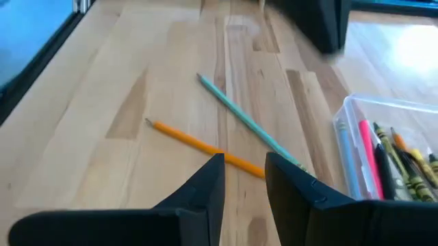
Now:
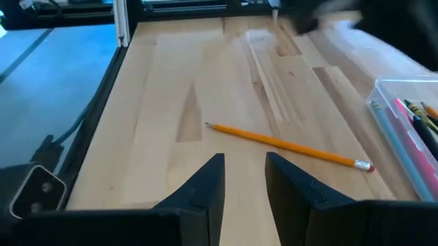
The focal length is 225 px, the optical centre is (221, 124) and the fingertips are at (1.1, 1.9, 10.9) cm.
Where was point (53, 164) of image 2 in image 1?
out of view
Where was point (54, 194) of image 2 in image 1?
out of view
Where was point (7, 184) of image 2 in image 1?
out of view
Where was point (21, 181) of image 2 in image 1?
out of view
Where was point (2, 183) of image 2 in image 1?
out of view
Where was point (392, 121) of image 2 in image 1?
[352, 147]
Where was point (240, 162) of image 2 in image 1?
[173, 169]
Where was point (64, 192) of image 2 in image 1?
out of view
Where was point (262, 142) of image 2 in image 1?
[204, 150]
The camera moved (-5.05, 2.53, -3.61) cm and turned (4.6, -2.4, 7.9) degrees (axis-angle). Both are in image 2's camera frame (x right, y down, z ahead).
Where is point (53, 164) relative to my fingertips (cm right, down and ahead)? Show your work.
Same point in image 1: out of view, so can't triangulate
Estimated depth ≈ 24.4 cm
Right of the camera ≈ -18.5 cm
Down from the camera ≈ 4.4 cm
Offset = (right, down, depth) - fingertips = (-18.5, 4.4, 24.4) - (1.1, 1.9, 10.9) = (-19.6, 2.5, 13.5) cm
Between the fingers? no
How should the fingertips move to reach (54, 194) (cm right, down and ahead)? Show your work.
Same point in image 1: out of view, so can't triangulate
Estimated depth ≈ 20.2 cm
Right of the camera ≈ -15.3 cm
Down from the camera ≈ 6.4 cm
Offset = (right, down, depth) - fingertips = (-15.3, 6.4, 20.2) - (1.1, 1.9, 10.9) = (-16.4, 4.5, 9.3) cm
Between the fingers? no
